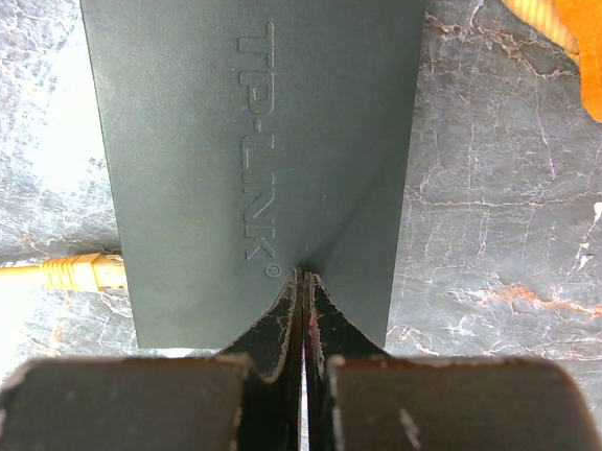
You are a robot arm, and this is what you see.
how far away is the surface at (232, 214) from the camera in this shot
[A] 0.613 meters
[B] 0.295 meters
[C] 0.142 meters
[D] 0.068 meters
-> C
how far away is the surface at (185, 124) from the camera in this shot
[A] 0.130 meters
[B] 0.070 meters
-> A
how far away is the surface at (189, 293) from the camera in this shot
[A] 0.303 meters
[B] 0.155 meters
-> B
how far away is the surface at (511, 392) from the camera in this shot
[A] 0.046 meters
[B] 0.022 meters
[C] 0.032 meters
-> C
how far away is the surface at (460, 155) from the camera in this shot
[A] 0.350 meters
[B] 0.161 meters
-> B
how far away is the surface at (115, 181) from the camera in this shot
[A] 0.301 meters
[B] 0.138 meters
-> B
